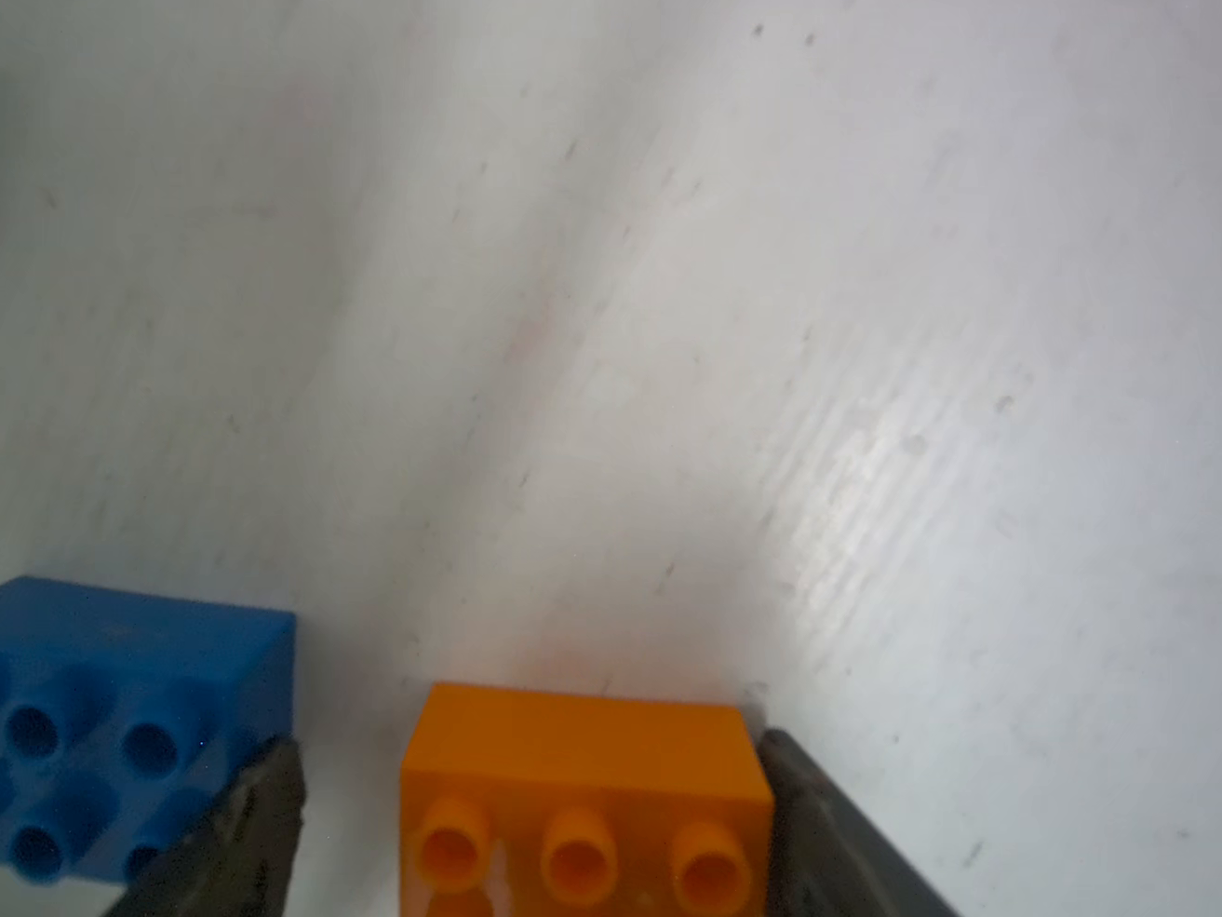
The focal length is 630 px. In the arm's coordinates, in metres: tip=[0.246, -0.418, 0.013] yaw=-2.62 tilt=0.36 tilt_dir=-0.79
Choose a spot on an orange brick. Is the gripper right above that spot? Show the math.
Orange brick: pixel (582, 779)
Spot straight below the gripper: (532, 764)
Gap right in the image ≈ 0.007 m
Gap up in the image ≈ 0.009 m (as if seen from straight overhead; perspective puts the point's pixel below the landing spot)
Image right, in the arm's axes = (cos(yaw), sin(yaw)) = (cos(-2.62), sin(-2.62)) = (-0.867, -0.498)
Image up, in the arm's axes = (-sin(yaw), cos(yaw)) = (0.498, -0.867)
Move = gap right × image right + gap up × image up = 0.007 × (-0.867, -0.498) + 0.009 × (0.498, -0.867) = (-0.002, -0.011) m
Target = tip + move = (0.246, -0.418) + (-0.002, -0.011) = (0.244, -0.429) m
Distance to move = √((-0.002)² + (-0.011)²) = 0.011 m
Lined up (within 0.02 m)? 0.011 < 0.02, so yes
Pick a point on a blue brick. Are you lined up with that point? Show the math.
Blue brick: pixel (84, 731)
Spot straight below the gripper: (532, 764)
Gap right in the image ≈ -0.058 m
Gap up in the image ≈ 0.012 m
Image right, in the arm's axes = (cos(yaw), sin(yaw)) = (cos(-2.62), sin(-2.62)) = (-0.867, -0.498)
Image up, in the arm's axes = (-sin(yaw), cos(yaw)) = (0.498, -0.867)
Move = gap right × image right + gap up × image up = -0.058 × (-0.867, -0.498) + 0.012 × (0.498, -0.867) = (0.056, 0.018) m
Target = tip + move = (0.246, -0.418) + (0.056, 0.018) = (0.302, -0.400) m
Distance to move = √(0.056² + 0.018²) = 0.059 m
Lined up (within 0.02 m)? 0.059 ≥ 0.02, so no
